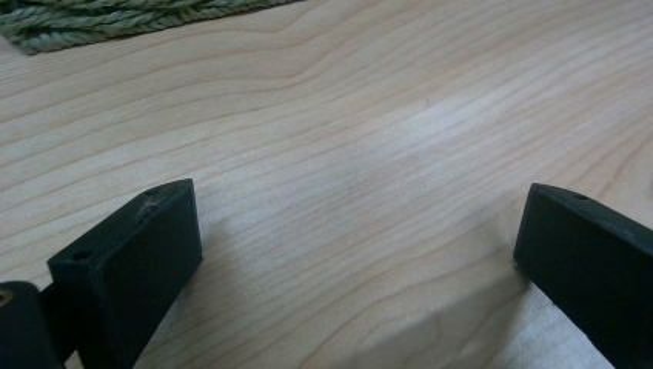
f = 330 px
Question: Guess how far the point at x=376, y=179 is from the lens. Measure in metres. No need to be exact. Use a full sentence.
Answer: The point at x=376, y=179 sits 0.10m from the camera.

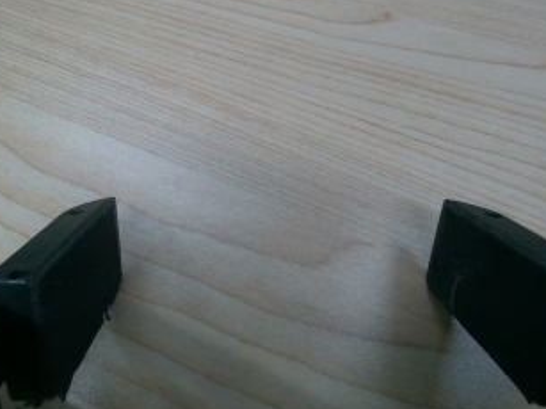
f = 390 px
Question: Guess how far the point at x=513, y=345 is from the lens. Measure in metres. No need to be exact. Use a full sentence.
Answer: The point at x=513, y=345 sits 0.07m from the camera.

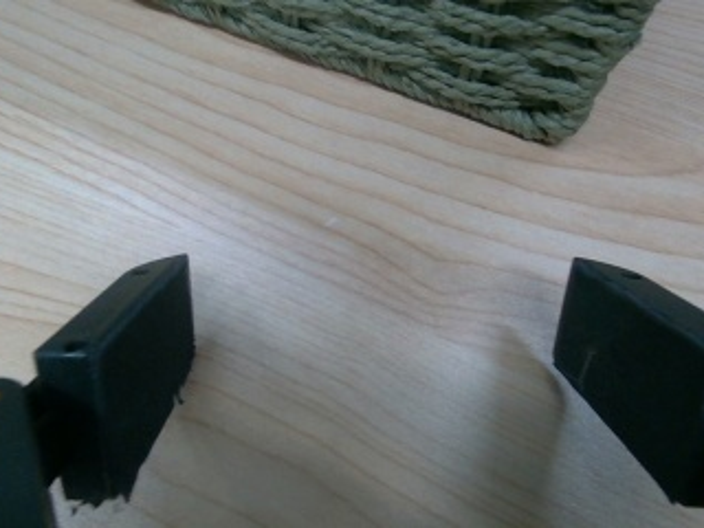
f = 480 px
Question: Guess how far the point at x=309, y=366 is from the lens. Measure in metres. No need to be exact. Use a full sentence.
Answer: The point at x=309, y=366 sits 0.10m from the camera.

